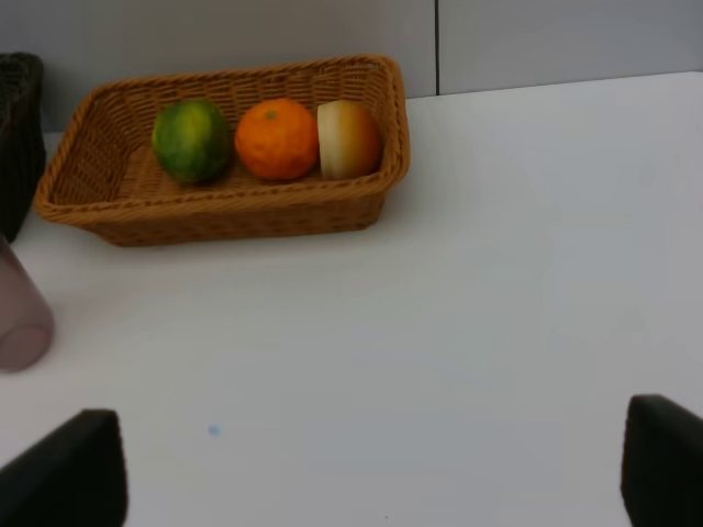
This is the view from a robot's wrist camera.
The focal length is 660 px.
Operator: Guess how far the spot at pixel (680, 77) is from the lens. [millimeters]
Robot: 593
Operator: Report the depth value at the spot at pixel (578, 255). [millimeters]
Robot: 457
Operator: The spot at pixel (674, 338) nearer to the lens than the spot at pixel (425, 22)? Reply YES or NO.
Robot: YES
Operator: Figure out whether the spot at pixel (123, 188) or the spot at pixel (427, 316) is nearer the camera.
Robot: spot at pixel (427, 316)
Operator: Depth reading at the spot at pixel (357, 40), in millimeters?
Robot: 564
